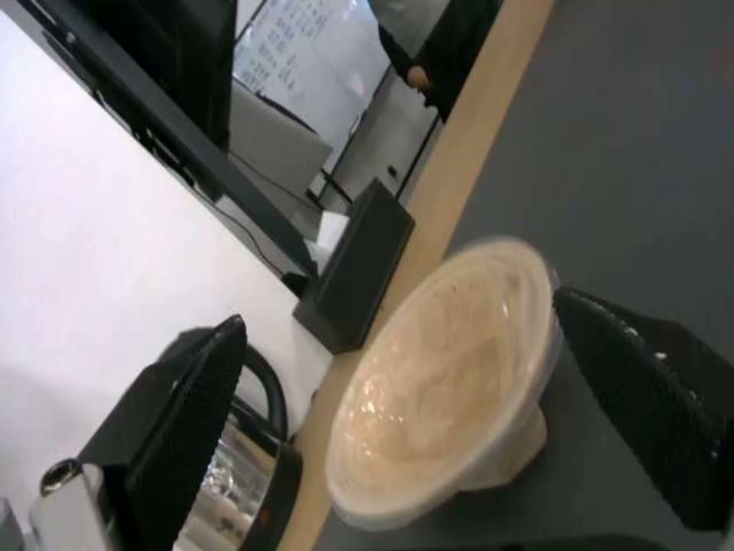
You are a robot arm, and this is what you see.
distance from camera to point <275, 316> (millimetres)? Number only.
632

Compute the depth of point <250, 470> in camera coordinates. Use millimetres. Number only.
478

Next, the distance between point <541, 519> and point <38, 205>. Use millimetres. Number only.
668

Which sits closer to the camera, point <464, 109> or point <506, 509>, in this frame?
point <506, 509>

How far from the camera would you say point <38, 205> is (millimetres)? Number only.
519

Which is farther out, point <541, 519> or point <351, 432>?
point <351, 432>

